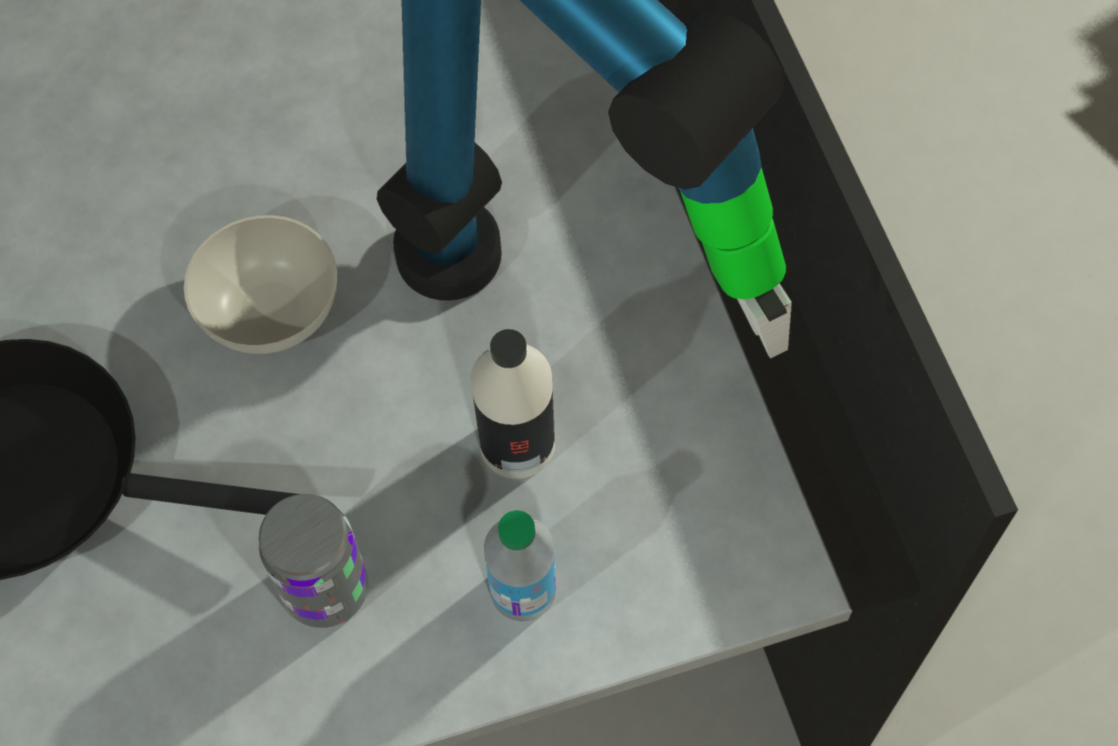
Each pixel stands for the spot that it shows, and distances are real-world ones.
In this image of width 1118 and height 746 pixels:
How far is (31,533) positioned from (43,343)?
0.586ft

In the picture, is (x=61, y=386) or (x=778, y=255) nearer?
(x=778, y=255)

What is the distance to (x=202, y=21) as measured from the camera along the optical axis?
68.60 inches

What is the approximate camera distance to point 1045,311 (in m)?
2.560

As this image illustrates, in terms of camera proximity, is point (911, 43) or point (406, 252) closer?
point (406, 252)

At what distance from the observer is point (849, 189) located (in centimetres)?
142.3

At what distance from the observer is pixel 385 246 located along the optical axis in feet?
5.282

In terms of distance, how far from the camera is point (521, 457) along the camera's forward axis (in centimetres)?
145.2

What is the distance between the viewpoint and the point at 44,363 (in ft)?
5.012

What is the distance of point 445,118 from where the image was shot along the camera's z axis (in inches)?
52.24

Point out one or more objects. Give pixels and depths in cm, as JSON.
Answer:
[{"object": "jar", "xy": [313, 560], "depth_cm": 131.9}]

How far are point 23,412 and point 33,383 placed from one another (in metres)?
0.031

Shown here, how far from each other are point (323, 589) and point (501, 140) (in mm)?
546

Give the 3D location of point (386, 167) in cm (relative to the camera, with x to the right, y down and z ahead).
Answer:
(-17.6, -21.0, 165.3)

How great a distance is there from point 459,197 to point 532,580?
358mm

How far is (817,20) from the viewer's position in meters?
2.830

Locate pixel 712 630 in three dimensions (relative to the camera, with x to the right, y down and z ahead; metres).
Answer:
(0.135, 0.227, 1.425)
